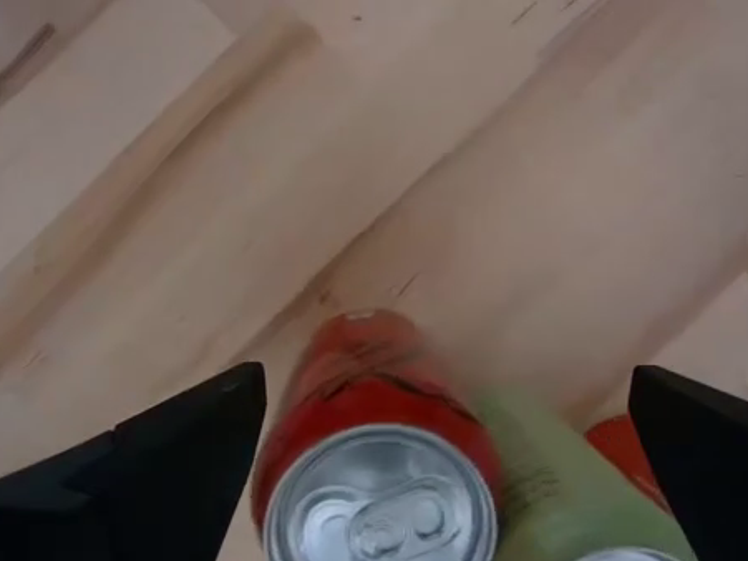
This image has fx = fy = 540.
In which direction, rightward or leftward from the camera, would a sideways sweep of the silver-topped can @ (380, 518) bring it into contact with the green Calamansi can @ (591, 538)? Rightward.
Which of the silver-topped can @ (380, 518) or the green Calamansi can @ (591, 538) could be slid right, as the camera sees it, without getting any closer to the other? The green Calamansi can.
